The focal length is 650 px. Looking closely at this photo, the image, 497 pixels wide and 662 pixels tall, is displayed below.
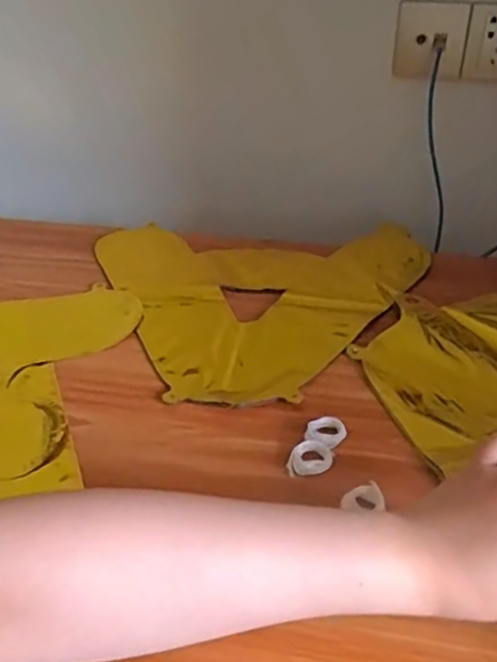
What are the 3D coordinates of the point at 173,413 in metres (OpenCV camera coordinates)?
(-0.064, 0.070, 0.560)

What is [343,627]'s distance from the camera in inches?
15.67

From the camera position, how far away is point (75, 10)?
79.2 cm

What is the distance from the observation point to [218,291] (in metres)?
0.703

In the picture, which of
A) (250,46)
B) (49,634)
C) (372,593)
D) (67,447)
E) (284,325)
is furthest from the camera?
(250,46)

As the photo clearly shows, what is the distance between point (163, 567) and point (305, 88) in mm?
713

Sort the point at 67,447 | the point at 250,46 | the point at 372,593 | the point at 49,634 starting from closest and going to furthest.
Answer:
the point at 49,634 → the point at 372,593 → the point at 67,447 → the point at 250,46

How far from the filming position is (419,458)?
0.516 meters

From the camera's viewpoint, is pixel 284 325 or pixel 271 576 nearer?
pixel 271 576

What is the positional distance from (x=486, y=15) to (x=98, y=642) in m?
0.771

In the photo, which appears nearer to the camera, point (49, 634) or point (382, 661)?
point (49, 634)

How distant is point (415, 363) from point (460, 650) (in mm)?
275

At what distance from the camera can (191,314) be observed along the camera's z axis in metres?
0.667

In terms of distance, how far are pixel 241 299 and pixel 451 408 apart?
0.245m

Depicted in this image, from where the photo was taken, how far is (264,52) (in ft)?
2.576

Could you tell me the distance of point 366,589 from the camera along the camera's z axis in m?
0.359

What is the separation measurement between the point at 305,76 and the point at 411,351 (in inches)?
17.11

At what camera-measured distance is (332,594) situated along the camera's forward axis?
35.7cm

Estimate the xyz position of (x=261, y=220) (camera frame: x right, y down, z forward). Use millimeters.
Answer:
(21, -182, 1047)

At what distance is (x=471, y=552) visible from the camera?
1.194 feet

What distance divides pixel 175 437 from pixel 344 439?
5.44 inches

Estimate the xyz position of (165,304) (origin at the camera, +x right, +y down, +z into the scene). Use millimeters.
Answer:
(-89, -29, 689)

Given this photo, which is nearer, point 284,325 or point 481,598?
point 481,598
